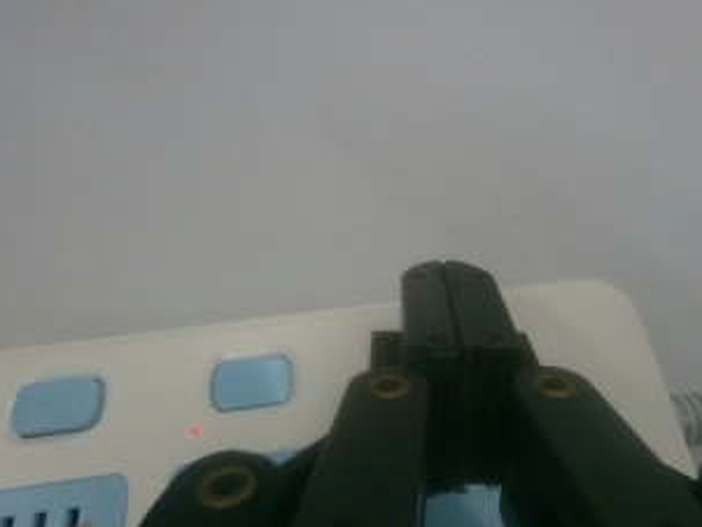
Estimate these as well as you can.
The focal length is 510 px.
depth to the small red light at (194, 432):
112 millimeters.
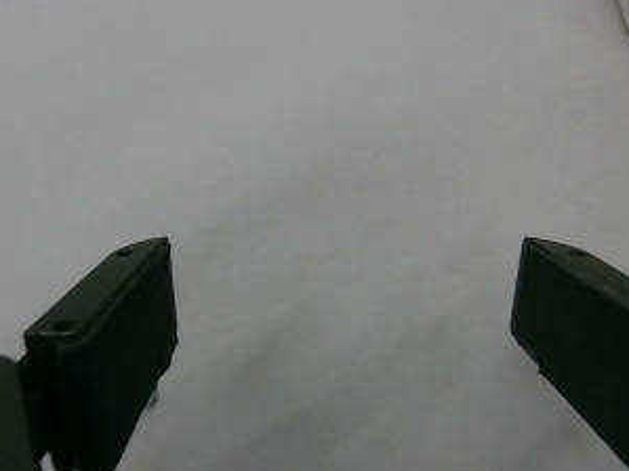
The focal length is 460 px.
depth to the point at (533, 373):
116 millimeters.
